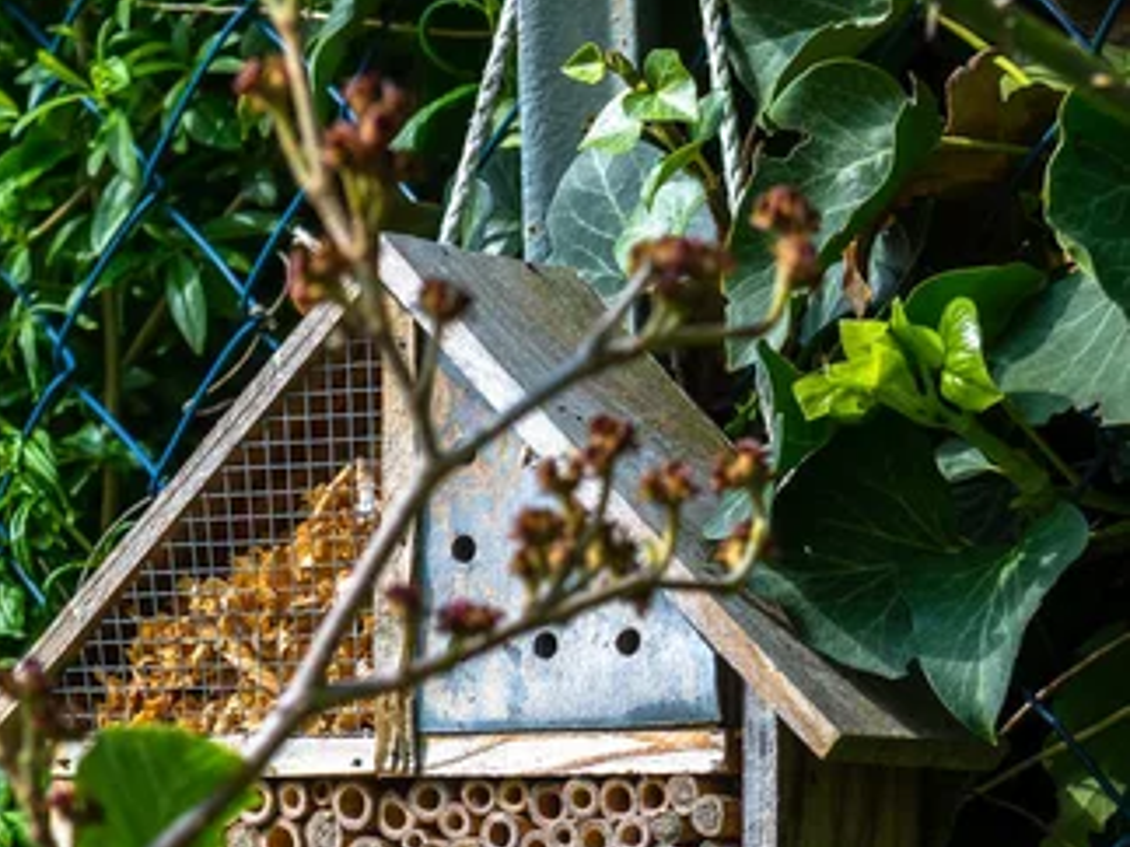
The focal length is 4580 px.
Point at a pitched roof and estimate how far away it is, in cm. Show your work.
Position in the image: (652, 404)
Opposite edges: (260, 376), (988, 747)
Span in the image = sqrt((988 - 260)**2 + (747 - 376)**2) = 817 px
Real span ~ 23.3 cm
Distance from the camera = focal length * real span / span in the image = 4580 * 23.3 / 817 = 130.6 cm
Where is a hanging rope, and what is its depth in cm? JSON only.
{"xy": [715, 40], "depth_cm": 136.4}
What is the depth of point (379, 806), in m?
1.349
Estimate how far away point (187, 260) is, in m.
1.655
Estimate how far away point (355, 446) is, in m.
1.357
